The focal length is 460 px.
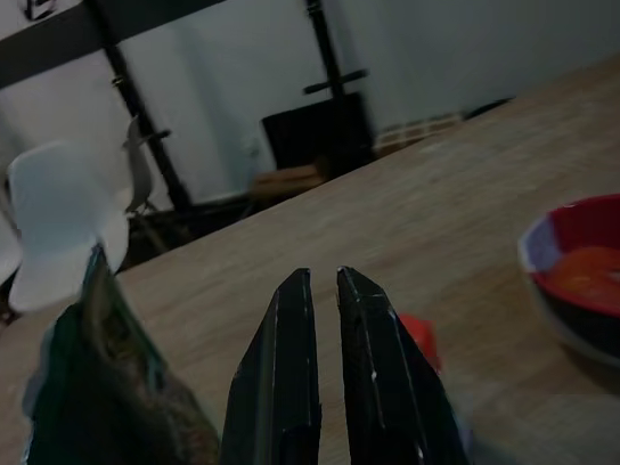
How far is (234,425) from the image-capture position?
0.069 m

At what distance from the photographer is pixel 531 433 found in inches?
10.06

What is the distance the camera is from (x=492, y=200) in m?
0.480

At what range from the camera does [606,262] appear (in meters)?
0.273

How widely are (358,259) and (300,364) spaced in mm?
386

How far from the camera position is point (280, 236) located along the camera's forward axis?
21.66 inches

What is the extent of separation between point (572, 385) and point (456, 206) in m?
0.246

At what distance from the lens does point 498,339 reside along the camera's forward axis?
31.9cm

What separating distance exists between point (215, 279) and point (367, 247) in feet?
0.563

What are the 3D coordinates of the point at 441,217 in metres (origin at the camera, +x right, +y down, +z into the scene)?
(0.136, -0.016, 0.480)

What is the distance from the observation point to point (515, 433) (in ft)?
0.846

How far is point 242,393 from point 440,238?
1.302 feet

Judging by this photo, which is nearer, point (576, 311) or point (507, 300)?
point (576, 311)

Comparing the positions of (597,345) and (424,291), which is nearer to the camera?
(597,345)

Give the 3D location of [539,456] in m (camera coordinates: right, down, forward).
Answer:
(0.121, 0.118, 0.244)

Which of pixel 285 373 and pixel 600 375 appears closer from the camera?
pixel 285 373

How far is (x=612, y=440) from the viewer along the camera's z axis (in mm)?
241
